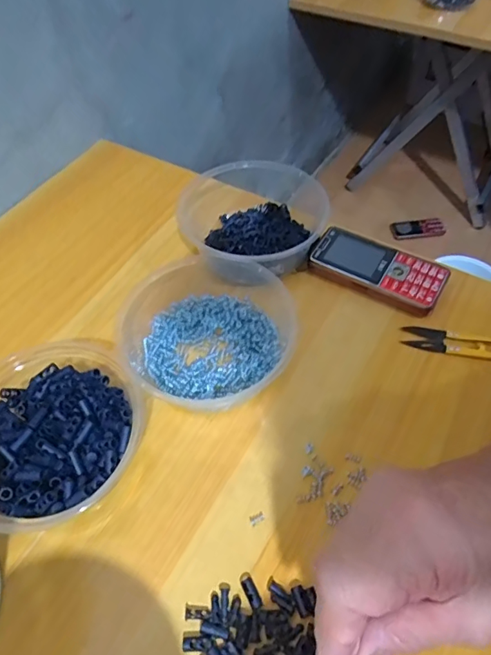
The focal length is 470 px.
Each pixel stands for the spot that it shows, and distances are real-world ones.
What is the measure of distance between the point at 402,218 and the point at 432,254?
0.13m

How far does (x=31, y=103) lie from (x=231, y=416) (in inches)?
16.34

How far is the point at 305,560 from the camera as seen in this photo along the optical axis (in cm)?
32.0

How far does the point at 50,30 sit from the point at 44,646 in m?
0.56

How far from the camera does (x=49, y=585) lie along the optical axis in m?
0.32

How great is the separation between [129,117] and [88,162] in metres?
0.11

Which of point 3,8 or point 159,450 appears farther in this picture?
point 3,8

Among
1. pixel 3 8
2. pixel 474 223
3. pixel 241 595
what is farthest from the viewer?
pixel 474 223

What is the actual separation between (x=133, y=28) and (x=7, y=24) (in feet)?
0.60

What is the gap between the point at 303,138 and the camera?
3.919ft

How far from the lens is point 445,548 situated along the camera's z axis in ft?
0.61

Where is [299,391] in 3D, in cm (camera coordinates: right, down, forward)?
(4.5, 5.4, 39.0)

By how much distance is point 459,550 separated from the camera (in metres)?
0.19

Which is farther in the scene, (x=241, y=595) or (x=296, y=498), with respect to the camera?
(x=296, y=498)

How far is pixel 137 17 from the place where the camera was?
1.946 feet

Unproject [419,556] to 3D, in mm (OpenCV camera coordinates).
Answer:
(69, 92, 186)

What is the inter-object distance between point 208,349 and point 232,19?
0.62 m

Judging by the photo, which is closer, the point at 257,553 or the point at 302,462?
the point at 257,553

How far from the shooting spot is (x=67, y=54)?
53.0 cm

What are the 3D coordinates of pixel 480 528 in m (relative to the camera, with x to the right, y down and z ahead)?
(0.098, 0.083, 0.193)

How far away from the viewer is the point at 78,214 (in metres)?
0.54

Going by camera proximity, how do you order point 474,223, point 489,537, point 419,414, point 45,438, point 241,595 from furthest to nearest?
point 474,223, point 419,414, point 45,438, point 241,595, point 489,537

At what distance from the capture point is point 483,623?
0.19m
